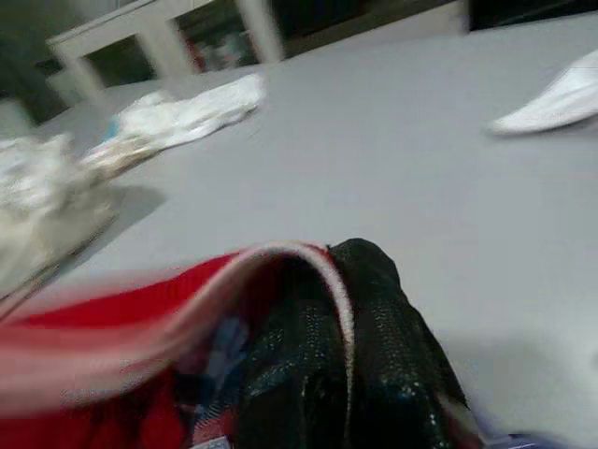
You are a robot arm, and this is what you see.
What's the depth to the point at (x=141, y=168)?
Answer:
573 millimeters.
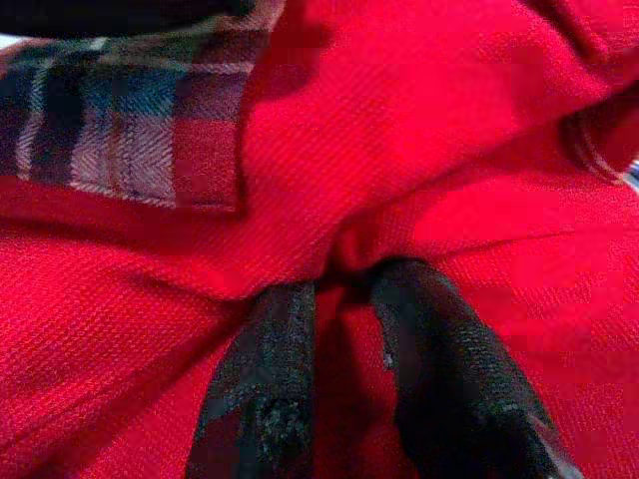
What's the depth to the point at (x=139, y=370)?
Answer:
80 millimeters.
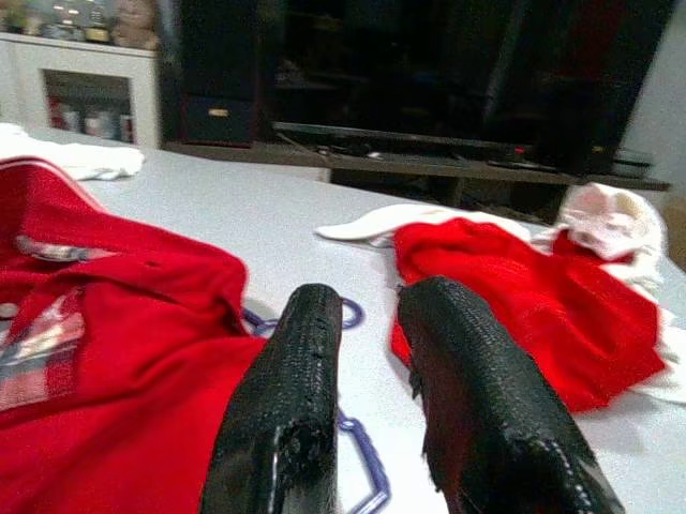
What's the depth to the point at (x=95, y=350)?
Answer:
225 millimeters.
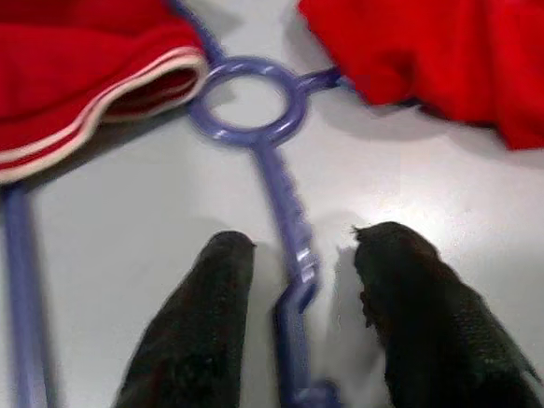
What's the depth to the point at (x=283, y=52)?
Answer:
167 millimeters.
